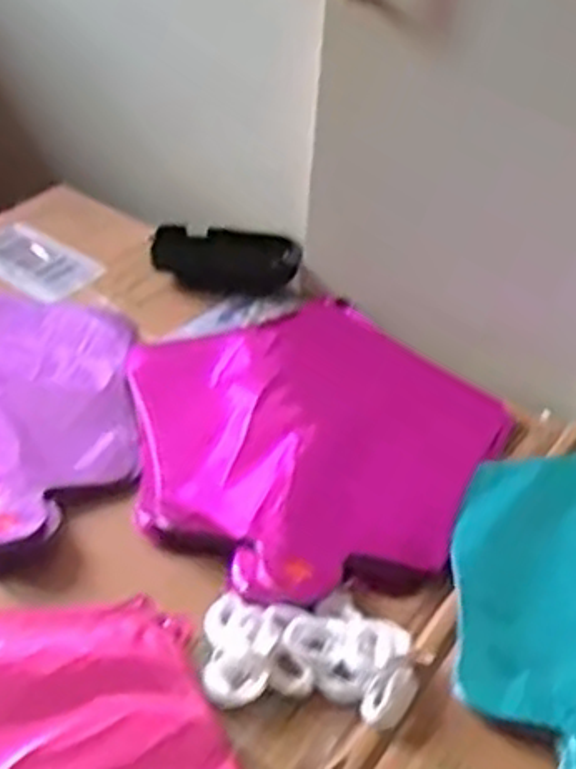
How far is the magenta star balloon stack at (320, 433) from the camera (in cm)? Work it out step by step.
Edges: (137, 421), (513, 421)
Physical size: about 23.6 cm
Size in pixels = 513 - 137 = 376 px
Focal length: about 960 px
Distance from the camera = focal length * physical size / size in pixels = 960 * 23.6 / 376 = 60.3 cm
